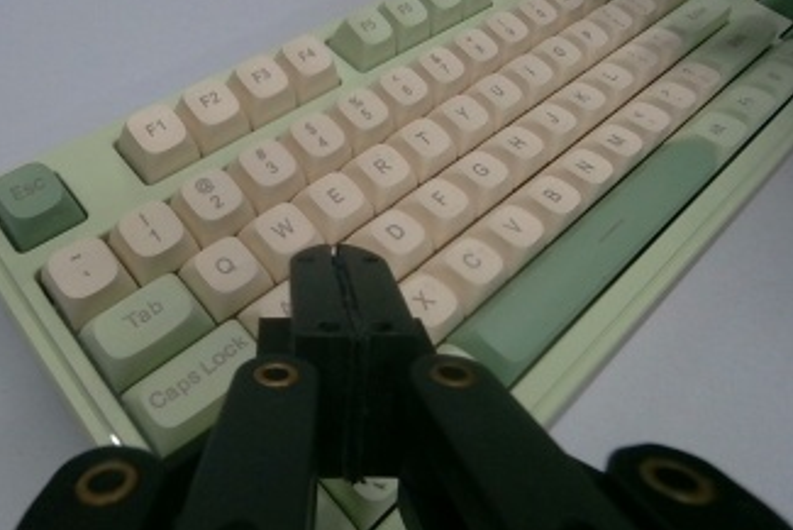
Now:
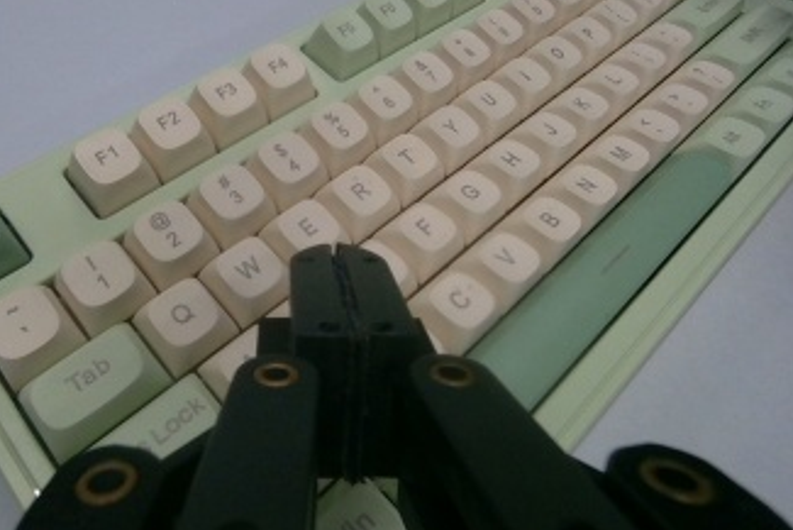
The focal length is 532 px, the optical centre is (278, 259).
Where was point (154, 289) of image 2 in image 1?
[198, 245]
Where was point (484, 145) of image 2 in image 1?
[493, 130]
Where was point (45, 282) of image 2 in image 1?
[102, 235]
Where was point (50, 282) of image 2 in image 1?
[106, 236]
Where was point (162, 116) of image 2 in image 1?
[204, 95]
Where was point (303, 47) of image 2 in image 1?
[328, 41]
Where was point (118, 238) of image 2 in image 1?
[166, 199]
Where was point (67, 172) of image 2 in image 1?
[117, 143]
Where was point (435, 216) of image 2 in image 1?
[449, 189]
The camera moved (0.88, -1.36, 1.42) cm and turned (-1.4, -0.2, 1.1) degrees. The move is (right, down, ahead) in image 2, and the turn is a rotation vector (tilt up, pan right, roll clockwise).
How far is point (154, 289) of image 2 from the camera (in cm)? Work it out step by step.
Match in image 1: (198, 245)
Lens distortion: small
Corrected for the turn = (198, 245) rotated by (1.4, 0.2, -1.1) degrees = (199, 234)
Shift in y = 234 - 289 = -55 px
Pixels from centre = 234 - 259 = -25 px
Depth = (focal length × move down - pixels from centre × move ahead) / shift = (532 × (-1.36) - (-25) × 1.42) / (-55) = (-723.52 - (-35.5)) / (-55) = -688.02 / (-55) = 12.5 cm
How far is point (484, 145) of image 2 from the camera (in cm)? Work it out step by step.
Match in image 1: (493, 130)
Lens distortion: small
Corrected for the turn = (493, 130) rotated by (1.4, 0.2, -1.1) degrees = (494, 112)
Shift in y = 112 - 145 = -33 px
Pixels from centre = 112 - 259 = -147 px
Depth = (focal length × move down - pixels from centre × move ahead) / shift = (532 × (-1.36) - (-147) × 1.42) / (-33) = (-723.52 - (-208.74)) / (-33) = -514.78 / (-33) = 15.6 cm
